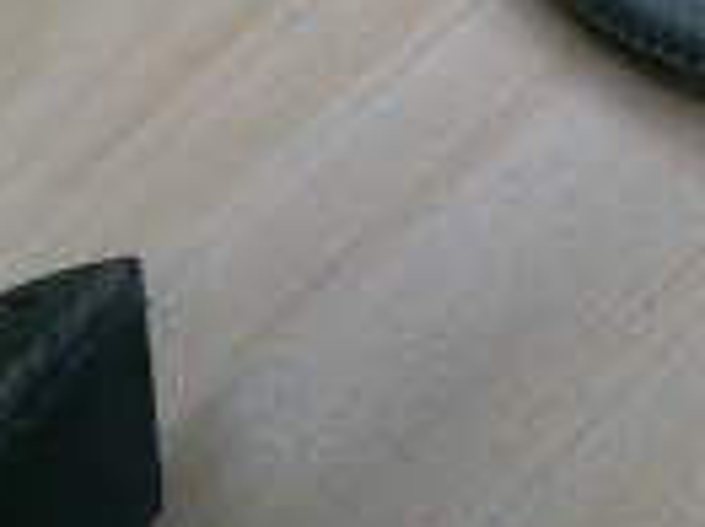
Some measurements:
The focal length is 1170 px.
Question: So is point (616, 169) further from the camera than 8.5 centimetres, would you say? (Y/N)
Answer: Y

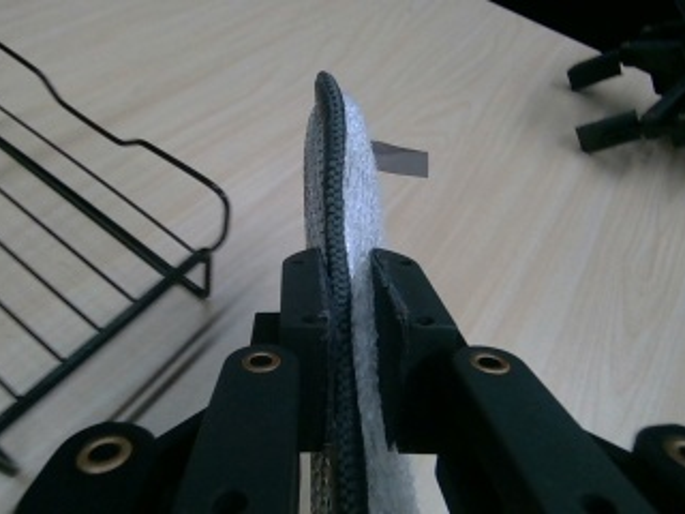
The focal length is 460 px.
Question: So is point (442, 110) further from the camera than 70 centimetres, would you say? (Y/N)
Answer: N

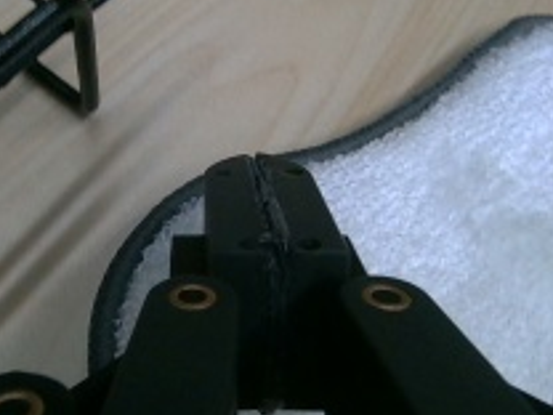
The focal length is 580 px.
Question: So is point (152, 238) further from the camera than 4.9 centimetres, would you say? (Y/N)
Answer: Y

